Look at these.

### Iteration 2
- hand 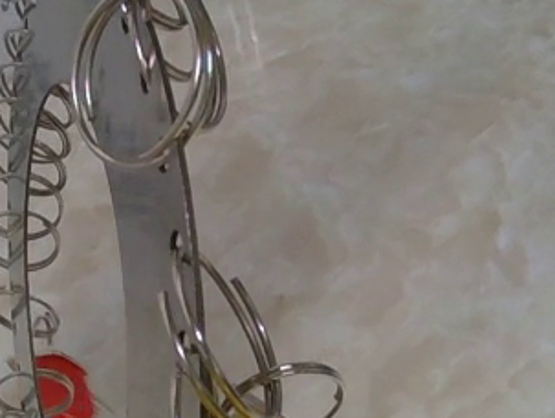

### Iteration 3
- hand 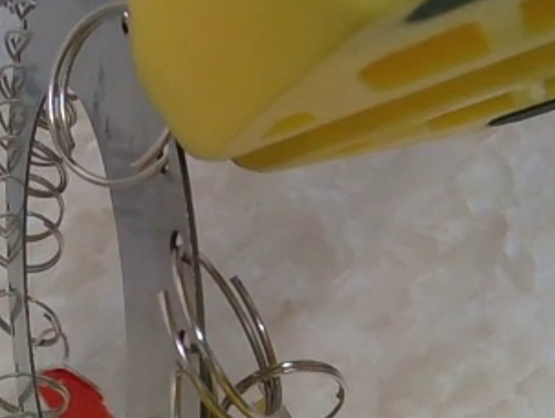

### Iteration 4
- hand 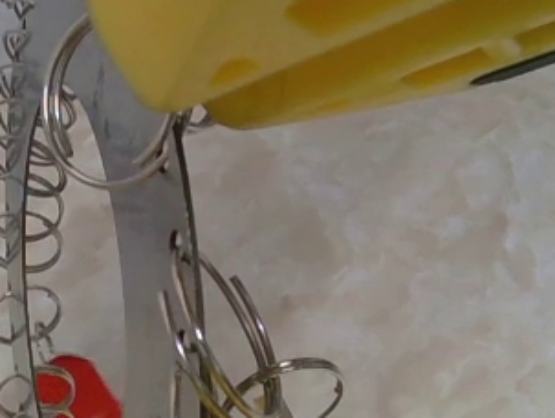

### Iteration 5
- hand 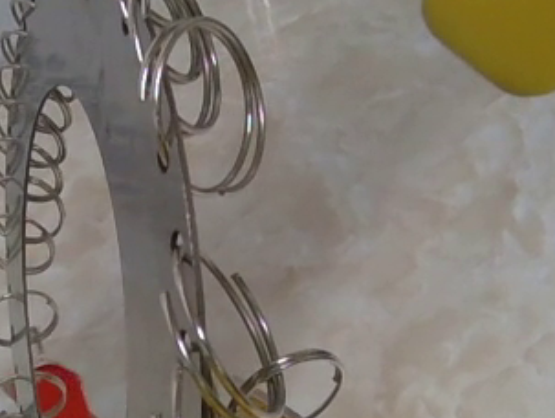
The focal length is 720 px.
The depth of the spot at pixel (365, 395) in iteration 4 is 326 mm.
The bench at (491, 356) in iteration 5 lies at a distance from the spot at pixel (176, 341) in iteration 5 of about 251 mm.
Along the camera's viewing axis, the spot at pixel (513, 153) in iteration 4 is 423 mm out.
